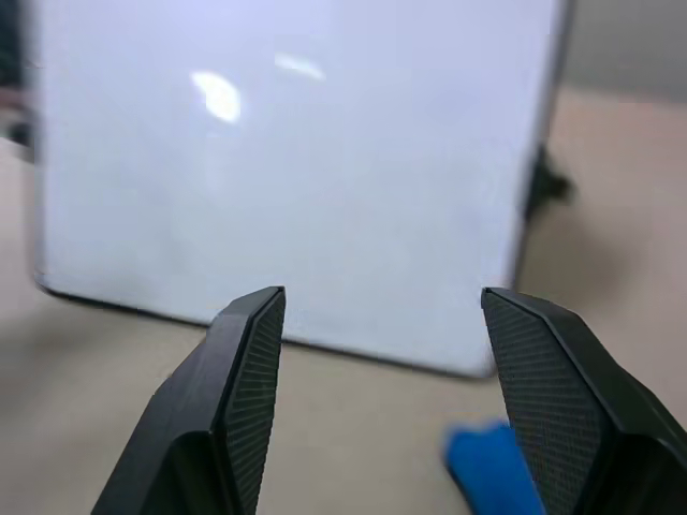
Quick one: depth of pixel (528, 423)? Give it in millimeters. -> Around 79 mm.
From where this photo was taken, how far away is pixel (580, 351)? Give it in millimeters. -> I'd say 68 mm.
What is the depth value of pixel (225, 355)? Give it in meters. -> The camera is 0.068 m from pixel (225, 355).
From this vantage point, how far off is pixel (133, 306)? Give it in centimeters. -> Around 26.3 cm.
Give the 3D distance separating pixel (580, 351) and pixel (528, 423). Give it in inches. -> They're about 0.8 in apart.
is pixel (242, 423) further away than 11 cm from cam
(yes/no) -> no
